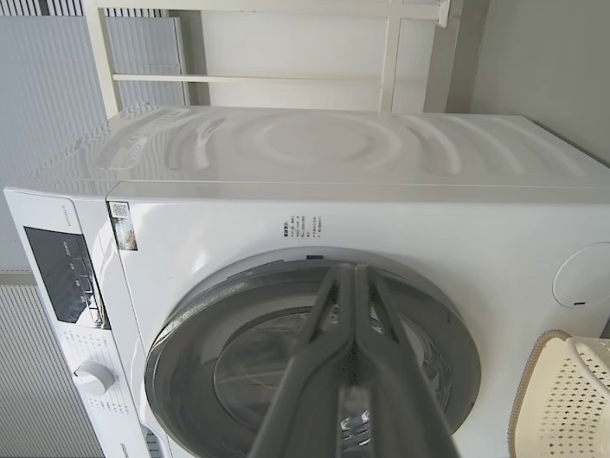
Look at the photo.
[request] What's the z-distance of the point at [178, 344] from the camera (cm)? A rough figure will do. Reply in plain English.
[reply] That's 54cm.
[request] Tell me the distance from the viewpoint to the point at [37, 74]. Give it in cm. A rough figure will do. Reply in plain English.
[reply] Estimated at 131cm.
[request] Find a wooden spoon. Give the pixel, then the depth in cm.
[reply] I don't see any wooden spoon in this image.
